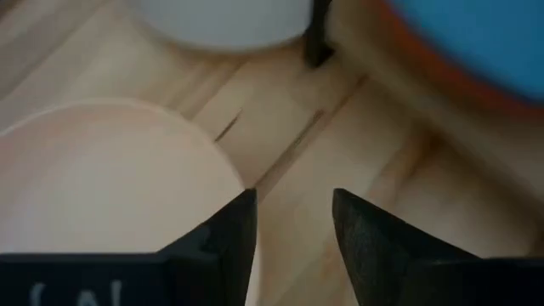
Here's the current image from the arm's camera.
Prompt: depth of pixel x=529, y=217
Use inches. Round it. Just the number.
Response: 6

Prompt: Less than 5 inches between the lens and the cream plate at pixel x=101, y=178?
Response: no

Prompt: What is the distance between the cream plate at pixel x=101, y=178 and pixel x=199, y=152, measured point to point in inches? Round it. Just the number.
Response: 2

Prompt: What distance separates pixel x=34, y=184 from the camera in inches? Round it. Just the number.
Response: 6

